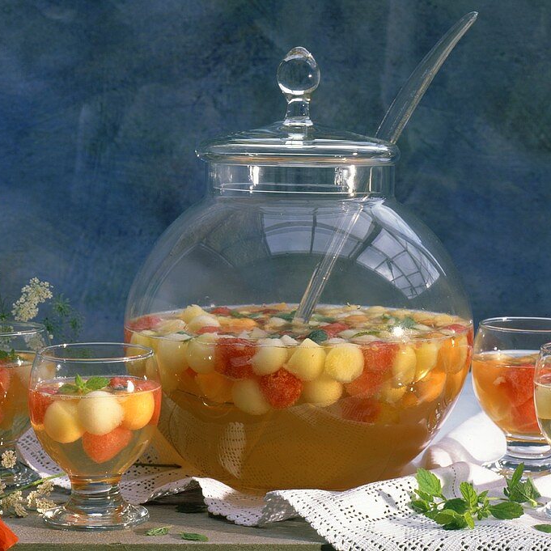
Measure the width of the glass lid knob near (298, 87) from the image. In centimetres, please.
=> approx. 2.5cm
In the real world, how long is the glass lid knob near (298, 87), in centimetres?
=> approx. 5.9cm
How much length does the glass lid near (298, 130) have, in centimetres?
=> approx. 12.8cm
